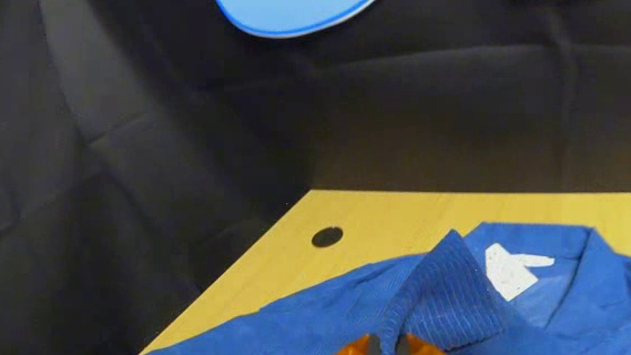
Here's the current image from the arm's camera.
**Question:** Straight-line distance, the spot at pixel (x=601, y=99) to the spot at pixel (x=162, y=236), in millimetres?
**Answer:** 887 millimetres

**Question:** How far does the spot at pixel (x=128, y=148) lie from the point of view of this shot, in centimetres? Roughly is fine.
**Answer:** 72 centimetres

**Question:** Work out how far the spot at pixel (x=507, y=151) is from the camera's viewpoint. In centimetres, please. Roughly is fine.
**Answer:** 44 centimetres

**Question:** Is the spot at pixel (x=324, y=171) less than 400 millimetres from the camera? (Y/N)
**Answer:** N

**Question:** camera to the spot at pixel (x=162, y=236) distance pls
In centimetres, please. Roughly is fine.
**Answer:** 78 centimetres

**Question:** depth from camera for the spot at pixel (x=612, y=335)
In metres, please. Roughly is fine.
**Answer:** 0.20 metres

